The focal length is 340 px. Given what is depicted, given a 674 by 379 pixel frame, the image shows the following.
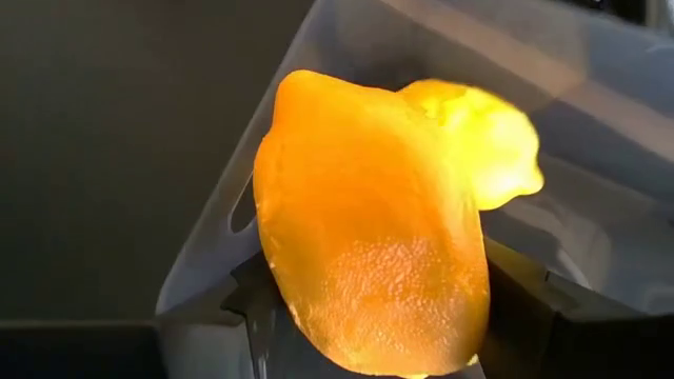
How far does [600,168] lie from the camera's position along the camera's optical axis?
15.7 cm

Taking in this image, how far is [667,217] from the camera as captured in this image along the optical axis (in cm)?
15.2

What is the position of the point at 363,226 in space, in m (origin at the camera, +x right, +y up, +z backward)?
(0.006, -0.008, -0.073)

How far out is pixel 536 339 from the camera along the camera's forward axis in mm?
62

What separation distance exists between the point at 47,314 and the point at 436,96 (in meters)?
0.241

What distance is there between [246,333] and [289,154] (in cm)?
3.8

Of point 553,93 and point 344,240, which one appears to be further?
point 553,93

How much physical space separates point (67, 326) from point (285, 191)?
0.046m

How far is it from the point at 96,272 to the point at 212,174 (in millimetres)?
89

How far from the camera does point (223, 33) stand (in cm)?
20.8

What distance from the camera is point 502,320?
0.235 feet

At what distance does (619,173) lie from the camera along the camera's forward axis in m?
0.155

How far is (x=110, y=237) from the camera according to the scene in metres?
0.198

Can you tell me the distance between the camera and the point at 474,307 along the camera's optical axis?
0.236 feet

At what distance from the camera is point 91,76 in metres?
0.218

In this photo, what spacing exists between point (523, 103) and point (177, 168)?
0.186 metres

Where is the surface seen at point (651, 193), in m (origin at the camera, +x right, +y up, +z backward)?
(0.145, -0.002, -0.154)

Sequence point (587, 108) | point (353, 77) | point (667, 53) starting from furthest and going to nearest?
point (353, 77), point (587, 108), point (667, 53)

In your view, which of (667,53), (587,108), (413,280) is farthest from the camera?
(587,108)

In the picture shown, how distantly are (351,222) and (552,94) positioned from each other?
13.0cm

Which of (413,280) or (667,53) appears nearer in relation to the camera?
(413,280)

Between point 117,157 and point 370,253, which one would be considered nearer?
point 370,253

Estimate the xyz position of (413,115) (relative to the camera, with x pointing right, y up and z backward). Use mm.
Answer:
(18, 17, -79)
